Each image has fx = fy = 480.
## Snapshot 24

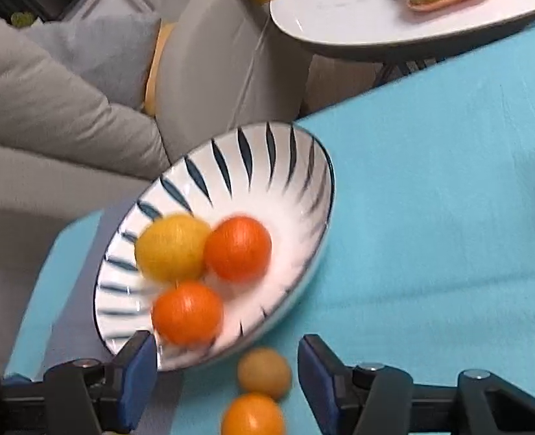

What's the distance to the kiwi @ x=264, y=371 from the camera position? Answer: Roughly 8.6 inches
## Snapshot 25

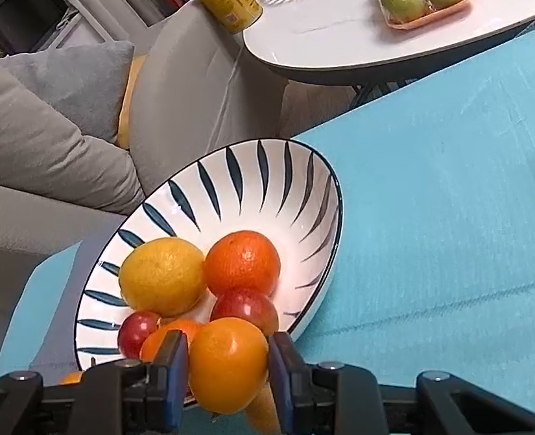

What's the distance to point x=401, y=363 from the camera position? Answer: Roughly 7.6 inches
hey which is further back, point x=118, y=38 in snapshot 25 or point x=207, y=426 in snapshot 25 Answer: Point x=118, y=38 in snapshot 25
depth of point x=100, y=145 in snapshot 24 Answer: Roughly 24.3 inches
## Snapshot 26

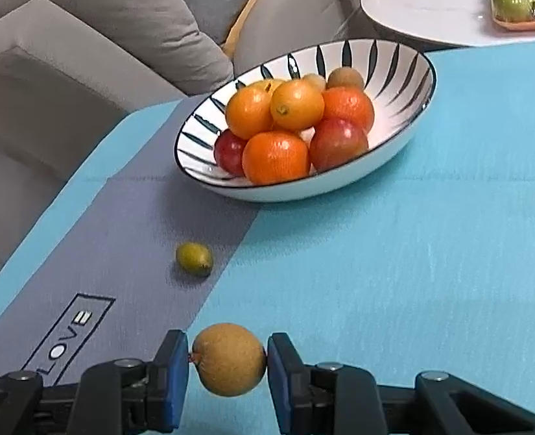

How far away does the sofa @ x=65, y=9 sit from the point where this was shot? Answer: Roughly 21.0 inches
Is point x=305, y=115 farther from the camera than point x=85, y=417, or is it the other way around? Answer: Point x=305, y=115
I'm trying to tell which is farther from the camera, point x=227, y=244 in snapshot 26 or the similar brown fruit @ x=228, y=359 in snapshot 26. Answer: Point x=227, y=244 in snapshot 26
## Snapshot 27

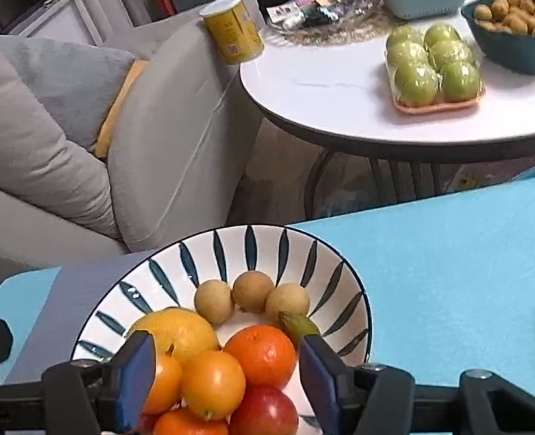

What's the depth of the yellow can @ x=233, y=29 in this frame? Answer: Roughly 33.2 inches
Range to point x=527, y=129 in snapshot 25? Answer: Roughly 9.2 inches
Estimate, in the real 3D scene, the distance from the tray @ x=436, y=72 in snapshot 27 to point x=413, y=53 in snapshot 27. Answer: Roughly 1.8 inches
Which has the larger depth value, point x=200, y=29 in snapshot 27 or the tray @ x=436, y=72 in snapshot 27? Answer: Point x=200, y=29 in snapshot 27
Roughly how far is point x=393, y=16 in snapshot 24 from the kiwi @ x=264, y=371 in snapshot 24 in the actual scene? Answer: Roughly 21.3 inches
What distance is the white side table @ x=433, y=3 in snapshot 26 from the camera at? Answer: Roughly 28.9 inches
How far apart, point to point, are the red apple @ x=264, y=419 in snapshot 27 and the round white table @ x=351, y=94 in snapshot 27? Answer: Roughly 22.1 inches
